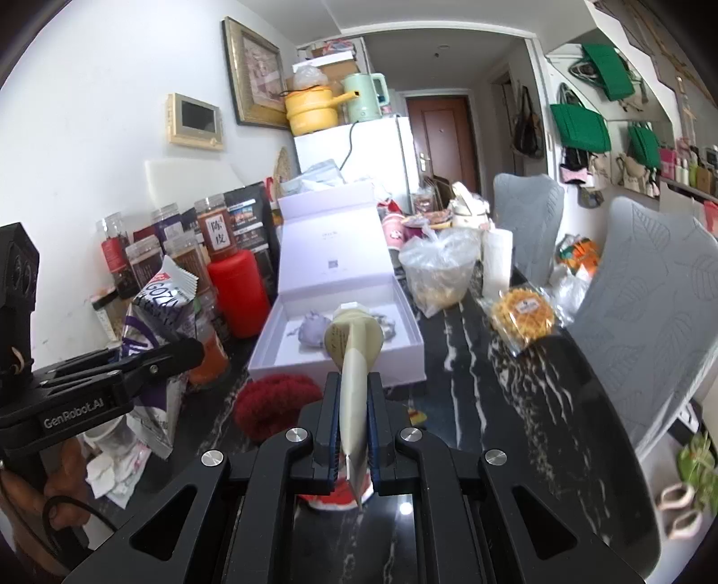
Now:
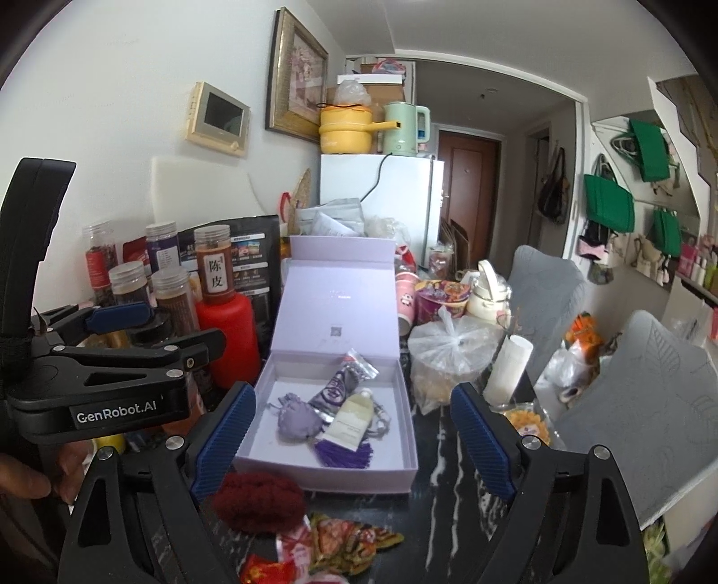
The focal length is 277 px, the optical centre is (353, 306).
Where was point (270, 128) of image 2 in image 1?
[241, 122]
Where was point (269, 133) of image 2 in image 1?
[242, 126]
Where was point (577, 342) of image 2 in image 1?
[582, 268]
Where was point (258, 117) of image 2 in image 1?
[228, 114]
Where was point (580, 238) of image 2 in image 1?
[561, 166]
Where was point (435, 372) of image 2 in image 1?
[427, 272]
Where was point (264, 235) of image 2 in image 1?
[254, 200]
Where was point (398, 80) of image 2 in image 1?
[349, 55]
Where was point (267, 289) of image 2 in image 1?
[266, 245]
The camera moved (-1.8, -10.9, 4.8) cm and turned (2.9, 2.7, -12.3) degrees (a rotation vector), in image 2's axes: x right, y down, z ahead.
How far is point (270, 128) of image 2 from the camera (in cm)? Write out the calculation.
Match in image 1: (241, 122)
Lens distortion: too large to triangulate
Estimated depth ≈ 72.3 cm
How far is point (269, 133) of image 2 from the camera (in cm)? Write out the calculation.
Match in image 1: (242, 126)
Lens distortion: too large to triangulate
Estimated depth ≈ 76.0 cm
